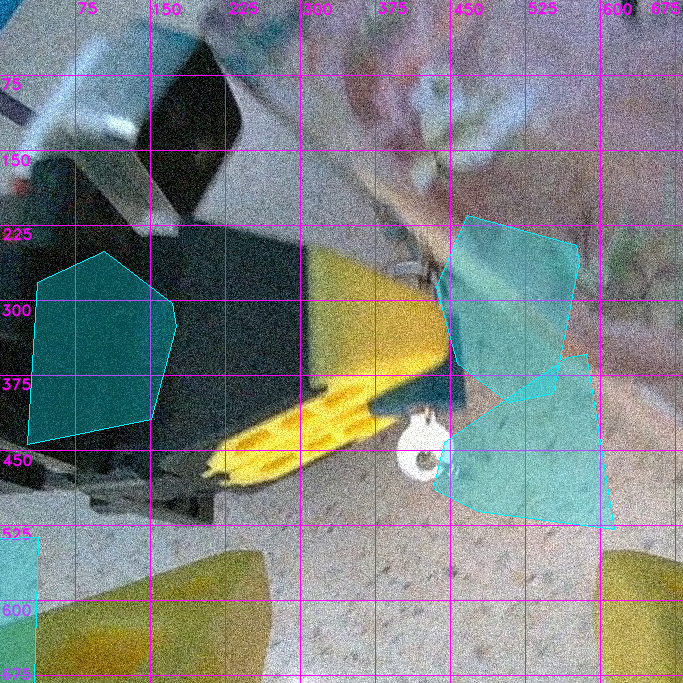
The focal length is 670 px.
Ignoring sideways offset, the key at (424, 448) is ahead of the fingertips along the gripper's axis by 7.0 centimetres.
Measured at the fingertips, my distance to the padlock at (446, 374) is 7.8 centimetres.
